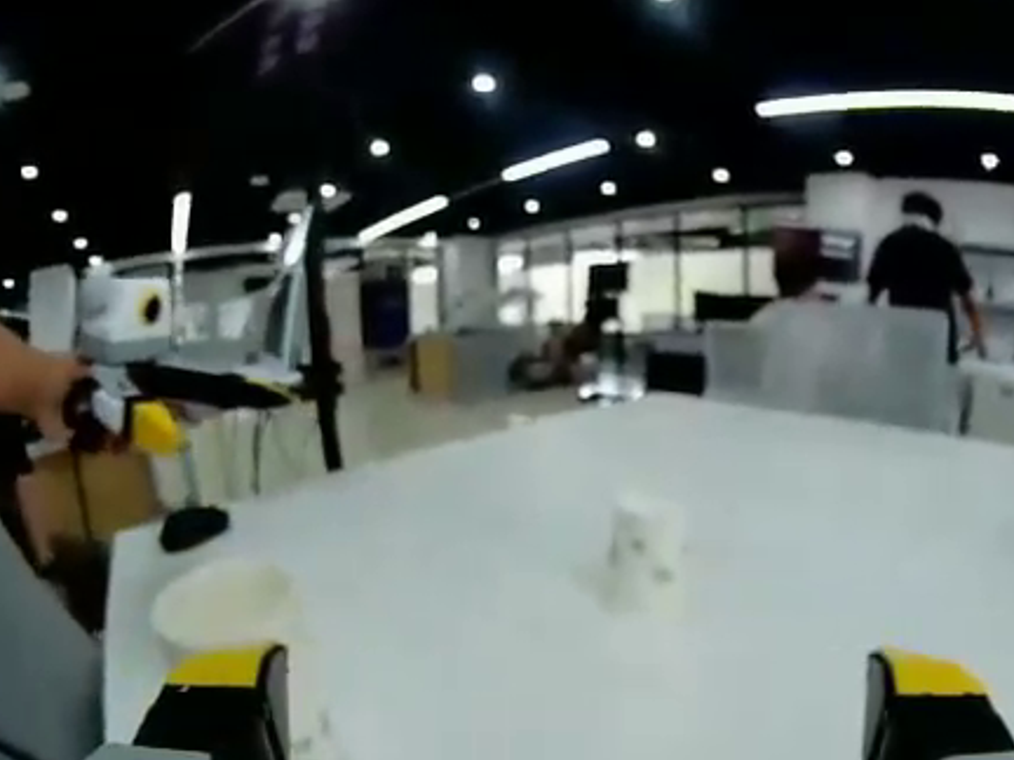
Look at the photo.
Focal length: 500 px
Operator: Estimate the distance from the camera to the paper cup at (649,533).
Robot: ~329mm
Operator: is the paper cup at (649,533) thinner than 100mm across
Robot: yes
